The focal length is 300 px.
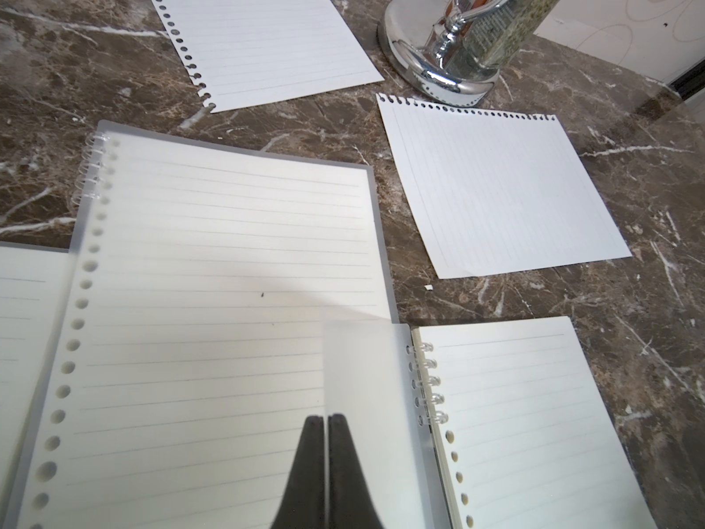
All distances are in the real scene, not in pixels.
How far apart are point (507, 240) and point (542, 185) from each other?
9.7 cm

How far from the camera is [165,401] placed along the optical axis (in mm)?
136

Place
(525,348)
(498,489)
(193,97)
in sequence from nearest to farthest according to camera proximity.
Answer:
(498,489) < (193,97) < (525,348)

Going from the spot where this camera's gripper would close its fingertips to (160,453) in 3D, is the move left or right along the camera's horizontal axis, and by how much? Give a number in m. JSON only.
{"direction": "left", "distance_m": 0.079}

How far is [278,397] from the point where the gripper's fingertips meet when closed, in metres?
0.071

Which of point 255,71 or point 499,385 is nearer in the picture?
point 499,385

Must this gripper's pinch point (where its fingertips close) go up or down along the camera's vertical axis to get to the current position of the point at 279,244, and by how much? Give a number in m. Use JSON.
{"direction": "up", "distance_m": 0.062}

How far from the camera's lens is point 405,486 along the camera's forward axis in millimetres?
165

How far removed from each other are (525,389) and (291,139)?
0.794 feet

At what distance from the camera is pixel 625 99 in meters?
0.492

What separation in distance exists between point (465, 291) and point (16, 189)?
0.965ft

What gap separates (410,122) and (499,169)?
0.334 ft

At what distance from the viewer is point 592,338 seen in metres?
0.269

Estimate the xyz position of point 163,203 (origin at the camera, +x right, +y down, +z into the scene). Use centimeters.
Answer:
(-11.5, -3.5, 16.9)

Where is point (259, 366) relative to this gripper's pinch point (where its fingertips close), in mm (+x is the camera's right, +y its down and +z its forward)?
(-42, 2, 63)

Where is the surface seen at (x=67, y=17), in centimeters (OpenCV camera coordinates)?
(-21.1, -17.1, 19.7)

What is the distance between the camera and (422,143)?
285mm

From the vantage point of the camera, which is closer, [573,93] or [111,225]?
[111,225]

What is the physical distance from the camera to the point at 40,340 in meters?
0.125

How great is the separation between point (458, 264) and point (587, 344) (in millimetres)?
125

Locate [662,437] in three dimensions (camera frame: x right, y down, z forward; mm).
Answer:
(237, 125, 255)

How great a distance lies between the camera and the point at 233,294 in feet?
0.546

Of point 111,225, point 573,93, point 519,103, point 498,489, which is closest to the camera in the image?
point 111,225

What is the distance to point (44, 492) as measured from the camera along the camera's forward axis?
10.9 centimetres

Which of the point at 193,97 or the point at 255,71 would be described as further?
the point at 255,71

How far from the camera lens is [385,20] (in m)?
0.318

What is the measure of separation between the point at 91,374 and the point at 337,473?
13.3 centimetres
